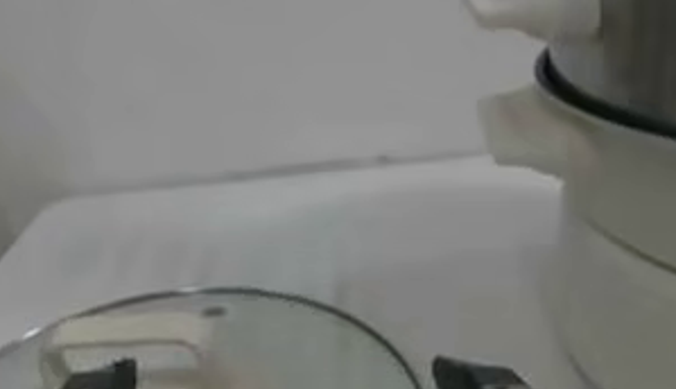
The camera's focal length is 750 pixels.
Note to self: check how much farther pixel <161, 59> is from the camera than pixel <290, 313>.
~18.9 centimeters.

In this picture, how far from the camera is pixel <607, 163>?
~31.6 centimeters.

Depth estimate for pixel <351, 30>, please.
~64.8 centimeters.

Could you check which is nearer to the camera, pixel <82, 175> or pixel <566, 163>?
Pixel <566, 163>.

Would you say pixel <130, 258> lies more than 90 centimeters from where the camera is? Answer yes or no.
No.

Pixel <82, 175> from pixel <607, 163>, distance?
~51.0 centimeters.

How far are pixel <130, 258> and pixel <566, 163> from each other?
~34.7 centimeters.

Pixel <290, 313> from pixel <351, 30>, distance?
~28.8 centimeters.

